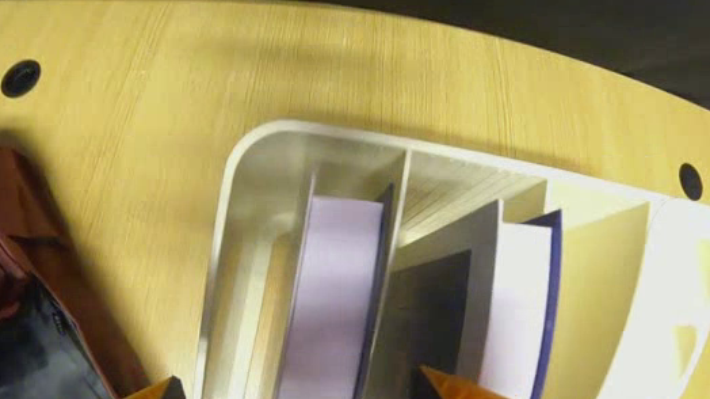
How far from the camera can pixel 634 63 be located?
43.4 centimetres

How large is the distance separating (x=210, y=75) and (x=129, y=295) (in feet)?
0.84

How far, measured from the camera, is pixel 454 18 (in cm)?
42.8

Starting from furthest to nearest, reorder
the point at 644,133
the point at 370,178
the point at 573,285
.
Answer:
the point at 644,133 > the point at 573,285 > the point at 370,178

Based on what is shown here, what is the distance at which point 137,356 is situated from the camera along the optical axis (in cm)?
33.5

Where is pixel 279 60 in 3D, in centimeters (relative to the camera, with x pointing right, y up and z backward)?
(-7.3, 16.2, -42.1)

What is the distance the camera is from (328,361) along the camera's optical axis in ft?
0.50

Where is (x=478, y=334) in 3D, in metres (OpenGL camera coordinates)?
(0.047, -0.056, -0.150)

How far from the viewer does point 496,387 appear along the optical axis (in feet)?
0.46

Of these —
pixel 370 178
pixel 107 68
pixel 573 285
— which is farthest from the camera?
pixel 107 68

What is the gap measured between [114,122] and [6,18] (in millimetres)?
268

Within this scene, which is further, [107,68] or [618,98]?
[618,98]

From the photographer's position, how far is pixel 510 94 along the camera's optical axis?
0.46 meters

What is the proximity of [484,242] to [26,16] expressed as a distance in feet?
1.87

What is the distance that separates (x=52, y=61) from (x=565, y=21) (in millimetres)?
553

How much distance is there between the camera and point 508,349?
5.65 inches

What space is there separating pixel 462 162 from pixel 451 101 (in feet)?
0.83

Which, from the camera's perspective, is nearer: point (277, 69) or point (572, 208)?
point (572, 208)

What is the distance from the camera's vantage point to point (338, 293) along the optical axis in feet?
0.52

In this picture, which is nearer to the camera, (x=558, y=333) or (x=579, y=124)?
(x=558, y=333)

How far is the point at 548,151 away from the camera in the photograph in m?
0.45

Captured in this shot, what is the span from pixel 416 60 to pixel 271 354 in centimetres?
36.4

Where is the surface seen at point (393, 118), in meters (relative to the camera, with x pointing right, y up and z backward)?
(0.040, 0.091, -0.428)
